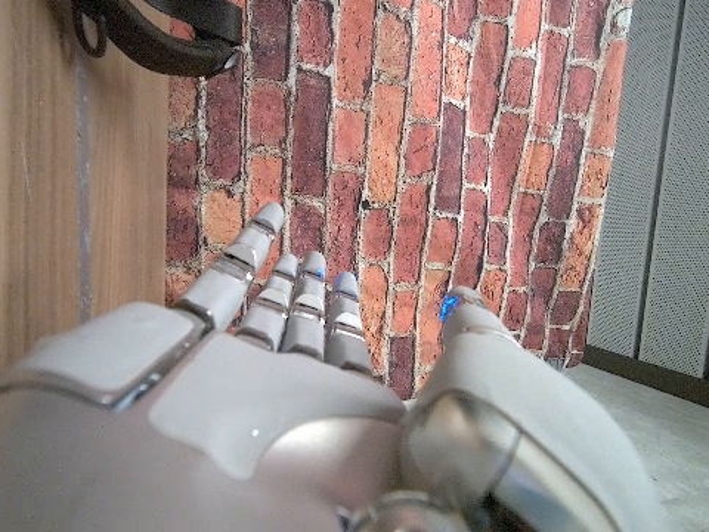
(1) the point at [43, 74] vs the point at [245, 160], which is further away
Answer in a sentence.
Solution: Checking the point at [43, 74] against the point at [245, 160], the farther from the camera turns out to be the point at [245, 160].
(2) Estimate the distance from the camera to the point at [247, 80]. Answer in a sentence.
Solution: The camera is separated from the point at [247, 80] by 0.519 m.
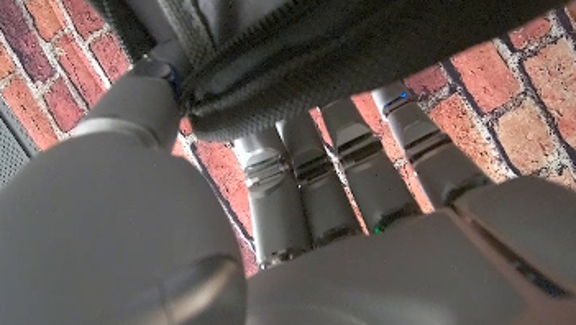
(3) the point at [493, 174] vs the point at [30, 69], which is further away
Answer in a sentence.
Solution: Checking the point at [493, 174] against the point at [30, 69], the farther from the camera turns out to be the point at [30, 69].
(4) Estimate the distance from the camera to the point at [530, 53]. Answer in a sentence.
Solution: The camera is separated from the point at [530, 53] by 0.467 m.
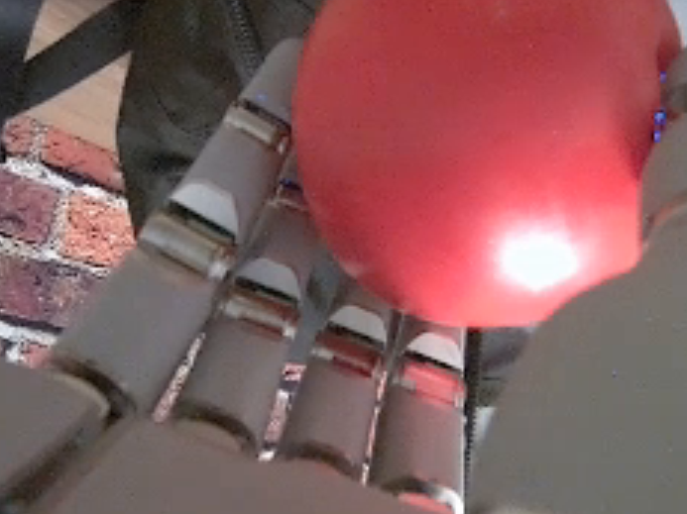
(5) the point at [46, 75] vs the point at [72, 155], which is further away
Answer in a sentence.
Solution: Checking the point at [46, 75] against the point at [72, 155], the farther from the camera turns out to be the point at [72, 155].
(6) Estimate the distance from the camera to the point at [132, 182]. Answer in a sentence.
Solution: The camera is separated from the point at [132, 182] by 0.368 m.
